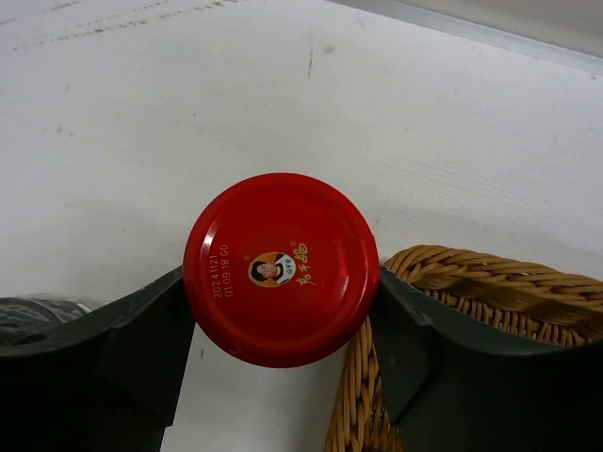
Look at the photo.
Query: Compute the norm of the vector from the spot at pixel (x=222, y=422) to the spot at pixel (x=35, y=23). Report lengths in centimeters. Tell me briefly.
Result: 34.2 cm
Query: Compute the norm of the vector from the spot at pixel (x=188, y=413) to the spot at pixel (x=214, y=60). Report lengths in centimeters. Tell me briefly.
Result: 27.1 cm
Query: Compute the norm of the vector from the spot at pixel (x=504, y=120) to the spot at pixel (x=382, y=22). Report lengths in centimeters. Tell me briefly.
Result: 12.7 cm
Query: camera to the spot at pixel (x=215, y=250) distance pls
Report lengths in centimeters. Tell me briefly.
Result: Depth: 11.4 cm.
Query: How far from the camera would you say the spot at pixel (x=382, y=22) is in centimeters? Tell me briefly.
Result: Its depth is about 30.0 cm.
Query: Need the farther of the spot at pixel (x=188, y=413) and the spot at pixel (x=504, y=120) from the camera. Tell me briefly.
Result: Looks like the spot at pixel (x=504, y=120).
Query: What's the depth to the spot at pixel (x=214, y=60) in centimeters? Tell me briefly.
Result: It's about 29.1 cm away.
